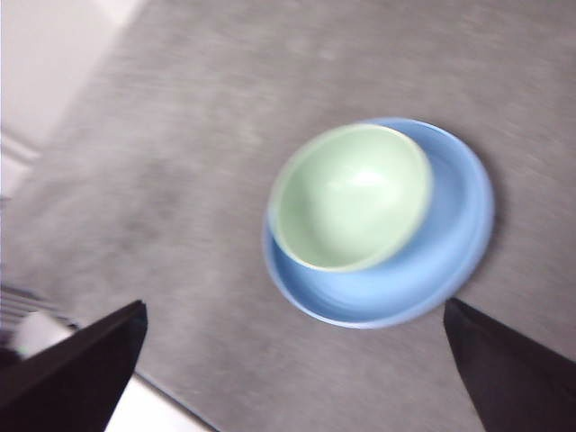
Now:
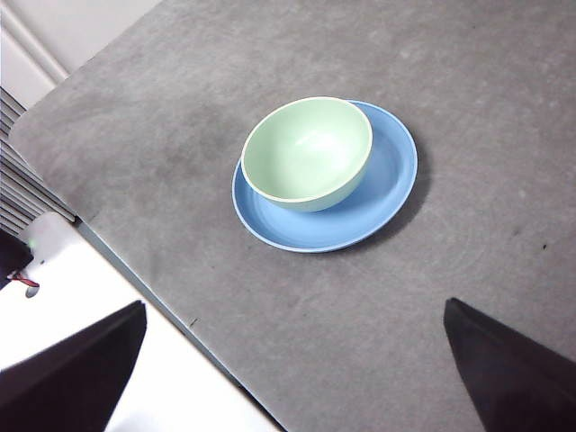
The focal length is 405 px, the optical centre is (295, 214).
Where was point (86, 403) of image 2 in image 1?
on the gripper
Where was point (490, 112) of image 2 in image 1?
[422, 91]
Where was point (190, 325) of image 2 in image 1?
[176, 399]
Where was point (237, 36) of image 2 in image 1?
[168, 85]
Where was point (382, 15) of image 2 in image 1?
[298, 22]
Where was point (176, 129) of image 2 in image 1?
[130, 195]
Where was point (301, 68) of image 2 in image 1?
[232, 100]
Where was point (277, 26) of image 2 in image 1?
[203, 63]
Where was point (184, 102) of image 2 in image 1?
[133, 165]
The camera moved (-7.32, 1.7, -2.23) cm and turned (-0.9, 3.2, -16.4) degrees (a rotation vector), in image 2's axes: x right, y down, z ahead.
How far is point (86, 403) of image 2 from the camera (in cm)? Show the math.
In image 1: it moves with the camera, so can't triangulate
Estimated depth ≈ 9.4 cm
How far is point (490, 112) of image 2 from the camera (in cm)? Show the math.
In image 1: (422, 91)
Lens distortion: small
Corrected for the turn = (422, 91) rotated by (0.9, -3.2, 16.4) degrees = (428, 124)
Shift in x = 428 − 490 = -62 px
Pixels from centre = 428 − 295 = 133 px
Depth = (focal length × move right − pixels from centre × move ahead) ÷ shift = (405 × (-7.32) − 133 × (-2.23)) ÷ (-62) = (-2964.6 − (-296.59)) ÷ (-62) = -2668.01 ÷ (-62) = 43.0 cm
